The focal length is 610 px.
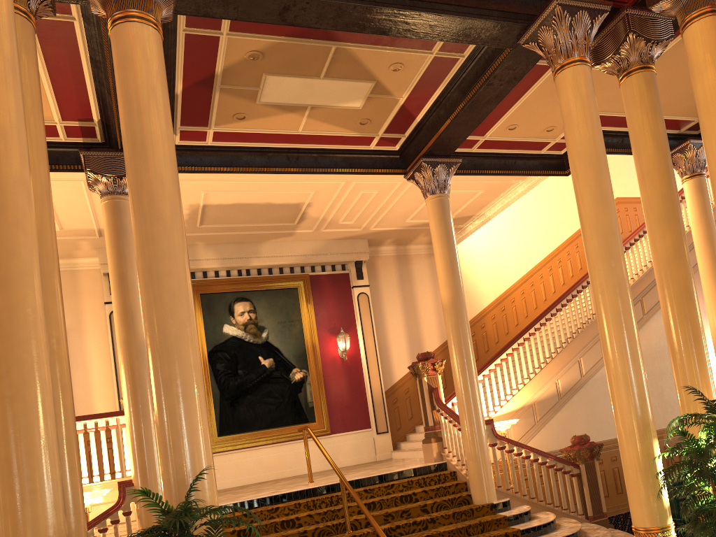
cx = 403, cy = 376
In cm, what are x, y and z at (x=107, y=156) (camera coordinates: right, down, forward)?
(-349, -254, 704)

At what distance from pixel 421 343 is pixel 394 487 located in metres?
5.80

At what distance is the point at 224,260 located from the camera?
12.0 meters

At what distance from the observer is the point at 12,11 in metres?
3.41

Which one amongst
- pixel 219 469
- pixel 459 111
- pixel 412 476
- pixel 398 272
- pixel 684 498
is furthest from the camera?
pixel 398 272

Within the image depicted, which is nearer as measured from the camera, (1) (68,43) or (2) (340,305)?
(1) (68,43)

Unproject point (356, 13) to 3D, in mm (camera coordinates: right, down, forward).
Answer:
(-490, -3254, 5446)

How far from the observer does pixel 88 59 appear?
5.91 meters

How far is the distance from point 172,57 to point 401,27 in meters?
2.29

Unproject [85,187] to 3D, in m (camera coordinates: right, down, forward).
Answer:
(-4.64, -2.72, 8.74)

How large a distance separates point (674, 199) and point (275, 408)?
8606 mm

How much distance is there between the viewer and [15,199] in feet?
10.5

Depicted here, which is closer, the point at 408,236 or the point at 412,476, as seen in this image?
the point at 412,476

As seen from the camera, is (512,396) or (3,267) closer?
(3,267)

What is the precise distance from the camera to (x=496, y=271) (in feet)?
49.4

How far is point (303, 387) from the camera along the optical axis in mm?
12647

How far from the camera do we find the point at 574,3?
5.70 m

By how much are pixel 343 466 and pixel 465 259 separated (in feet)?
19.1

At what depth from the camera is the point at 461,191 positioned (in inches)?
444

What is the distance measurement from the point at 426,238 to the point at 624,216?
6.43 metres

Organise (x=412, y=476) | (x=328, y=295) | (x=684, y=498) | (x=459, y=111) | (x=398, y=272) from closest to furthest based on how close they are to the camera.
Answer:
1. (x=459, y=111)
2. (x=684, y=498)
3. (x=412, y=476)
4. (x=328, y=295)
5. (x=398, y=272)

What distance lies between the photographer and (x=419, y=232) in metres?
13.4

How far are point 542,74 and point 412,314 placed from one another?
7.10 metres
